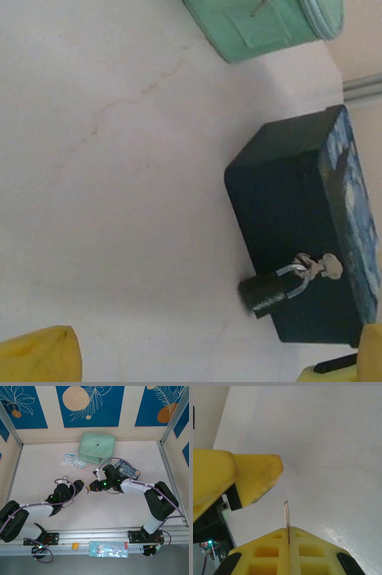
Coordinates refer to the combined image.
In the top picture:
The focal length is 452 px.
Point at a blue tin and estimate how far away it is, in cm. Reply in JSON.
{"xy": [295, 193], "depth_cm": 31.5}
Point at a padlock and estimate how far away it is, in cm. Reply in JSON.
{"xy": [270, 287], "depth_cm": 32.9}
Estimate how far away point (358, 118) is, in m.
0.83
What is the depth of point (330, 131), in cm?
33.8
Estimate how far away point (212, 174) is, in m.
0.32
